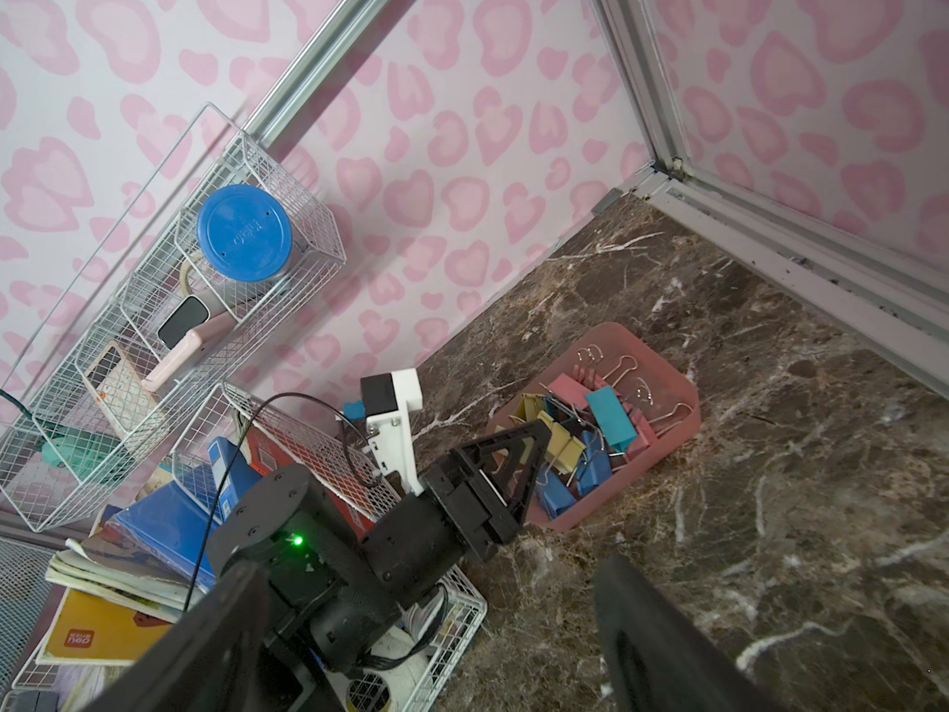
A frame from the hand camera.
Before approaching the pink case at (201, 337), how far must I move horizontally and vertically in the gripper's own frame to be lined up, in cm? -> 20.8 centimeters left, 6.0 centimeters down
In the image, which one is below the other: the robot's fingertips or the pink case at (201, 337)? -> the robot's fingertips
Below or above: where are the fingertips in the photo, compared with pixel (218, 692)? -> above
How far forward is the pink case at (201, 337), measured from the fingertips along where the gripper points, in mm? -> 270 millimeters
